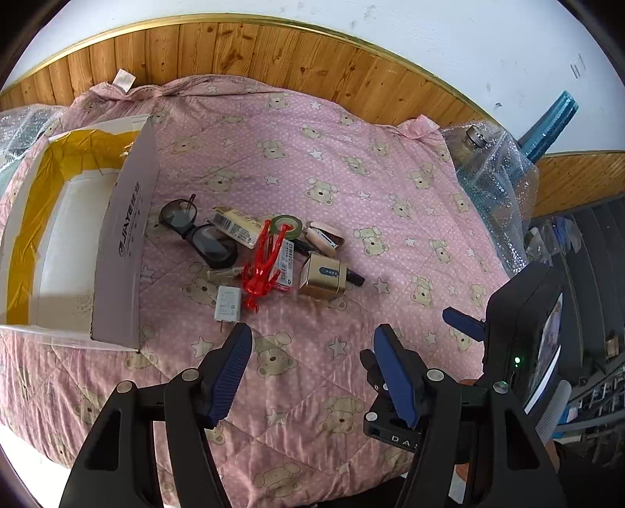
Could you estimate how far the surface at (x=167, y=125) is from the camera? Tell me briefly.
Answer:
Roughly 14.9 inches from the viewpoint.
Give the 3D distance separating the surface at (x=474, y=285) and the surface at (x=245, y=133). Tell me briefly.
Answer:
Somewhere around 23.4 inches.
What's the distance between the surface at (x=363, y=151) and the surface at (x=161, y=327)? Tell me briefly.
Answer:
approx 21.1 inches
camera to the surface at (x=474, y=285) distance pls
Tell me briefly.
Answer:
Looks like 17.7 inches.
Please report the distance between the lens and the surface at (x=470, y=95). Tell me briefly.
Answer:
Maybe 18.0 inches.
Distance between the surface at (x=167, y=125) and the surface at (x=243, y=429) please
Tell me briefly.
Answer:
Somewhere around 22.2 inches.
